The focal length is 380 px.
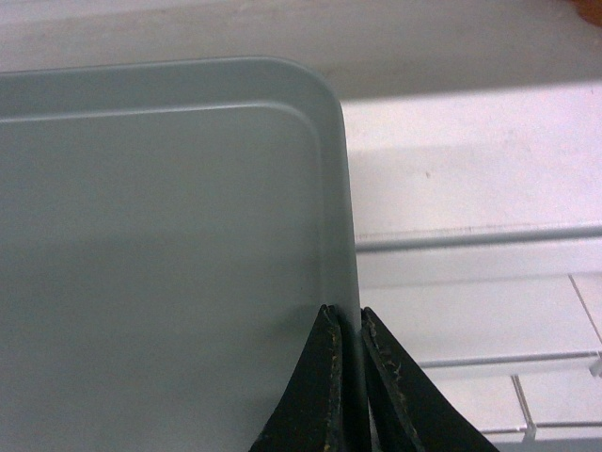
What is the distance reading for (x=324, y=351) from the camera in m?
0.080

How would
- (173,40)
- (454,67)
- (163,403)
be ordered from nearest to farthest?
(163,403) → (454,67) → (173,40)

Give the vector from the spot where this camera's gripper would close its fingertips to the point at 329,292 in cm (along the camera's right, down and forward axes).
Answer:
(-0.3, -0.6, 0.5)

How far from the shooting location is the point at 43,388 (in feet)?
0.328

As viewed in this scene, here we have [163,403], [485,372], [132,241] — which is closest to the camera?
[163,403]

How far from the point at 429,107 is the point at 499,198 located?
0.101 metres

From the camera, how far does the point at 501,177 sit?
248 millimetres

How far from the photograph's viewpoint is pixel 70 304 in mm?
113

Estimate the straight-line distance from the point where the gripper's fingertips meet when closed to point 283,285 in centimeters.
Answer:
2.1

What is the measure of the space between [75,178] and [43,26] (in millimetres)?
442

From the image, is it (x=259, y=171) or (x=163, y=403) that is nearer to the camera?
(x=163, y=403)

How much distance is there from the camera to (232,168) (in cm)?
13.7

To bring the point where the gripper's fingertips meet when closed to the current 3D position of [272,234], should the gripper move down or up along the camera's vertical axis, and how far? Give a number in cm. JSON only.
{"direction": "up", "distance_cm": 2.2}

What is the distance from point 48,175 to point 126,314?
0.068 m

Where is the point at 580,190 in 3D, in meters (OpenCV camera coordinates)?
(0.172, -0.027, 0.236)

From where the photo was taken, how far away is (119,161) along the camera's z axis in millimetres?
140

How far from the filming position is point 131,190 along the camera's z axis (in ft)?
0.437

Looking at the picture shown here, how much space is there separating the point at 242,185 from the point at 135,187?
3.8 centimetres

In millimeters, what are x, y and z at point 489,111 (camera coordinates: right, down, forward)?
(140, -94, 289)

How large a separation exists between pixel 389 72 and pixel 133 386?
32.2 cm

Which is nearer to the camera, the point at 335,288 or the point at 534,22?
the point at 335,288

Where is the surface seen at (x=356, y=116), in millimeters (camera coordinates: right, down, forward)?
(38, -93, 300)

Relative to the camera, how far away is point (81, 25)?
1.446 feet

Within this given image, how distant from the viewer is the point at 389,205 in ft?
0.794

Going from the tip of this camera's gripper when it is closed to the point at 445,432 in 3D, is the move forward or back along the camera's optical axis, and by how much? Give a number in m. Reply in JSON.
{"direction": "back", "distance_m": 0.040}

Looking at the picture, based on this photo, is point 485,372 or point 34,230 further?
point 485,372

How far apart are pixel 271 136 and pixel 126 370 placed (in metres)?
0.092
